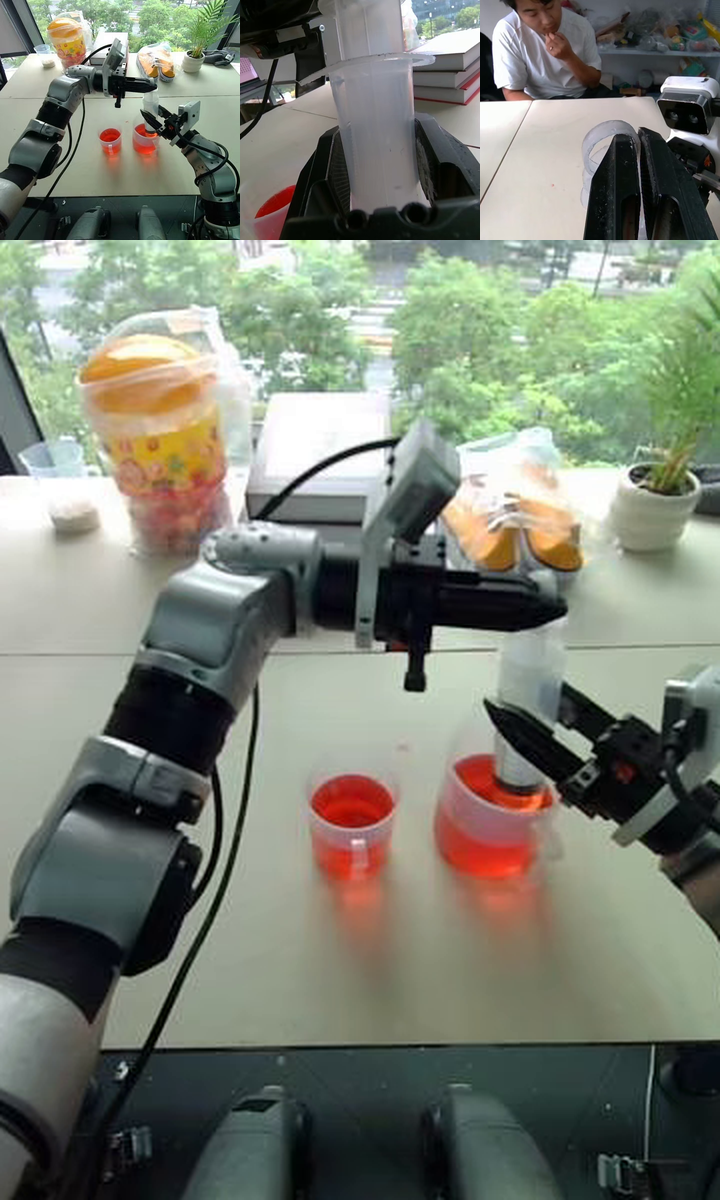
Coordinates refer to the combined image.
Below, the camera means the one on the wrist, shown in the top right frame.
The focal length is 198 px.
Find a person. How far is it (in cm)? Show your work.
Pixel: (545, 50)
Edge pixels: (492, 51), (597, 47)
Size in pixels = √((597 - 492)² + (51 - 47)²) = 105 px
True size ≈ 42.5 cm
Distance = focal length × true size / size in pixels = 198 × 42.5 / 105 = 80.1 cm
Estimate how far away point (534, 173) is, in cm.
35.5
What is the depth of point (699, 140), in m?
0.165
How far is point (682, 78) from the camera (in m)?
0.157
